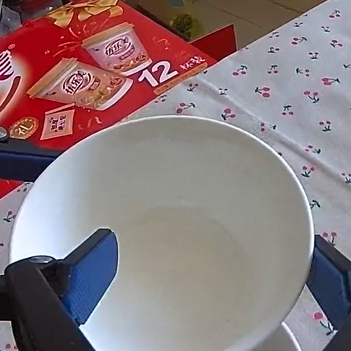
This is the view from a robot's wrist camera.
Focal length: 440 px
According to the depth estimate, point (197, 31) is 1399 mm from the camera.
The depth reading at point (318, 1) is 1445 mm.
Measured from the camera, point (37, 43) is 618 mm away.
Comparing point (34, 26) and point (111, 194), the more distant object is point (34, 26).
